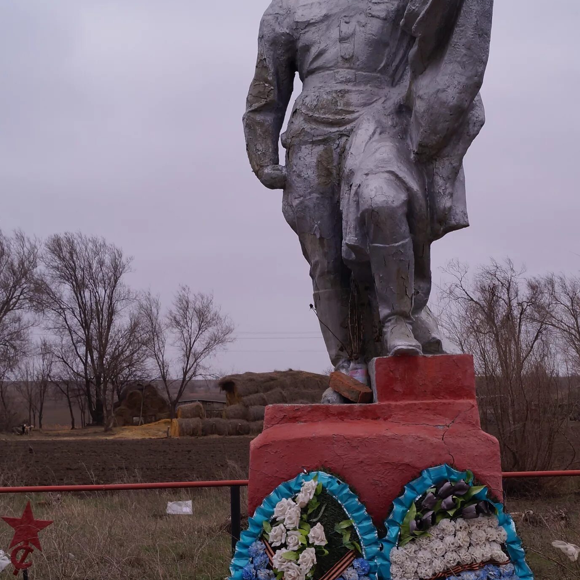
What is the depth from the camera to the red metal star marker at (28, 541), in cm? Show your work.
Edge pixels: (28, 501), (28, 568)
Real size parallel to the image plane: about 30.8 cm
Size in the image = 568 - 501 = 67 px
Focal length: about 860 px
Distance = focal length * real size / size in the image = 860 * 30.8 / 67 = 395.3 cm
